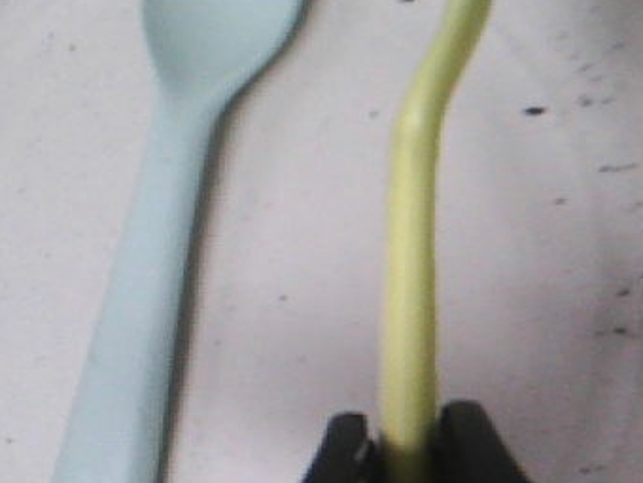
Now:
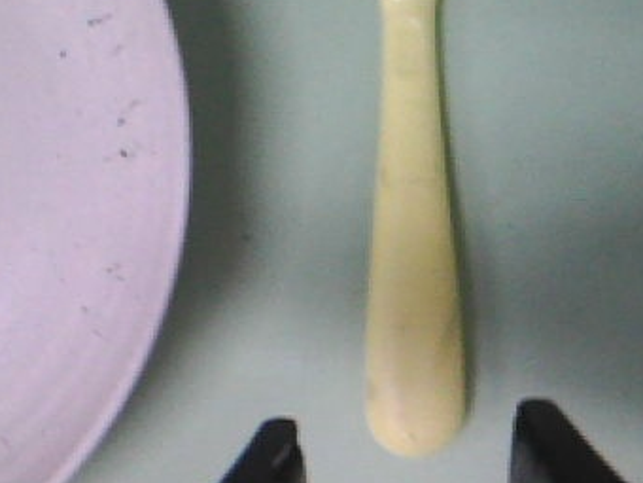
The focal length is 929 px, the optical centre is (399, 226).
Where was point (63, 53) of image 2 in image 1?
[561, 200]
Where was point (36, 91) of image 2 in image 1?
[520, 239]
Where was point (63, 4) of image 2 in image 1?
[572, 143]
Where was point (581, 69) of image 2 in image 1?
out of view
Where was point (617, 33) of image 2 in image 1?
out of view
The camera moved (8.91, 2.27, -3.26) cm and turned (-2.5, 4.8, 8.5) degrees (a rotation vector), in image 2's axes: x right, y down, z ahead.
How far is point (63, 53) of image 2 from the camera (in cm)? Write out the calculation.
Match in image 1: (561, 200)
Lens distortion: small
Corrected for the turn = (561, 200) rotated by (2.5, -4.8, -8.5) degrees = (474, 142)
Parallax in x = 474 - 63 = 411 px
Pixels from centre = 474 - 399 = 75 px
Depth = (focal length · move right - pixels from centre · move ahead) / parallax = (929 · 8.91 - 75 · (-3.26)) / 411 = (8277.39 - (-244.5)) / 411 = 8521.89 / 411 = 20.7 cm
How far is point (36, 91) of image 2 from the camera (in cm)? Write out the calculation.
Match in image 1: (520, 239)
Lens distortion: small
Corrected for the turn = (520, 239) rotated by (2.5, -4.8, -8.5) degrees = (439, 186)
Parallax in x = 439 - 36 = 403 px
Pixels from centre = 439 - 399 = 40 px
Depth = (focal length · move right - pixels from centre · move ahead) / parallax = (929 · 8.91 - 40 · (-3.26)) / 403 = (8277.39 - (-130.4)) / 403 = 8407.79 / 403 = 20.9 cm
